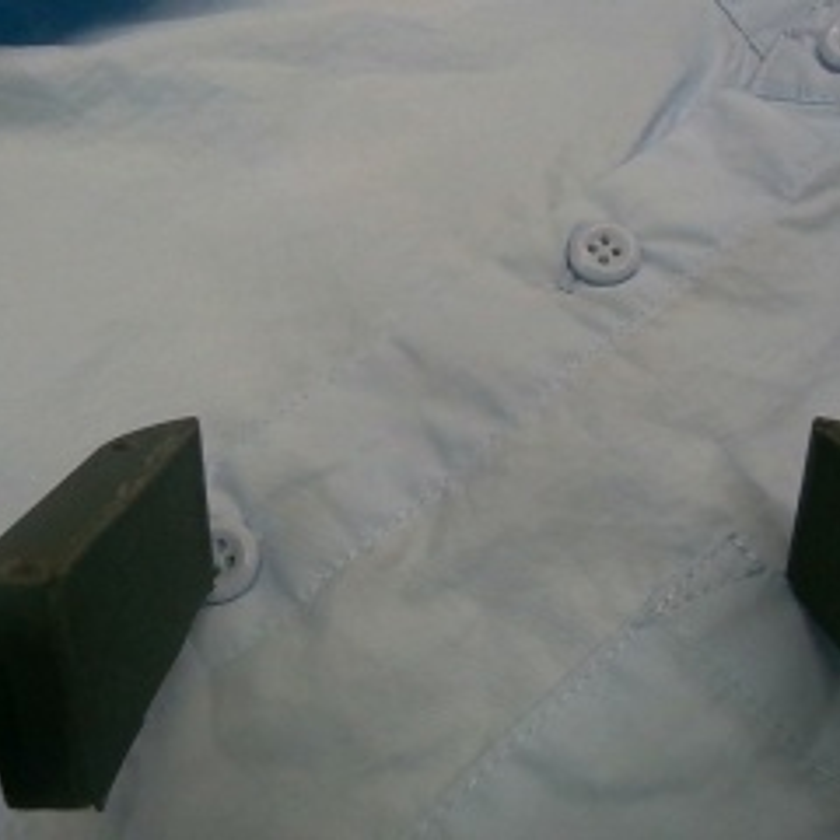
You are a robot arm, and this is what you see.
Question: Swinging the camera left or right: which one points it more away from the white button at (x=600, y=243)?
Answer: left

Question: Which half of the photo should I crop off to remove the white button at (x=600, y=243), left or right?
Answer: right

Question: A puck slides from the cloth at (x=215, y=215) horizontally toward the right border of the image. Will it go over the image's central vertical line?
Answer: yes

Question: Starting at the middle of the photo, does the path to the cloth at (x=215, y=215) head towards or away from the right border?
Answer: away from

